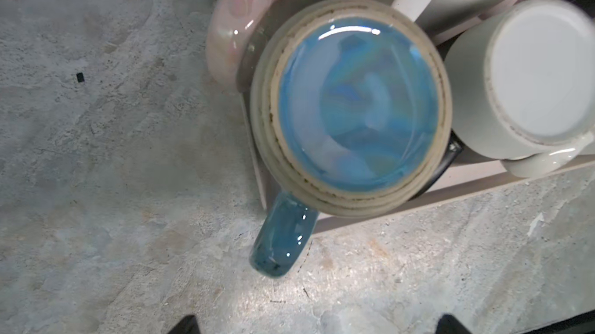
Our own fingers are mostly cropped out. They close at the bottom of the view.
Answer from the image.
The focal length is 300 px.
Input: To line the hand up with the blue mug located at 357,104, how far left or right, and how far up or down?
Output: 1.7 cm right, then 5.5 cm up
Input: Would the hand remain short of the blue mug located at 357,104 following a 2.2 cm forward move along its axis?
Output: Yes
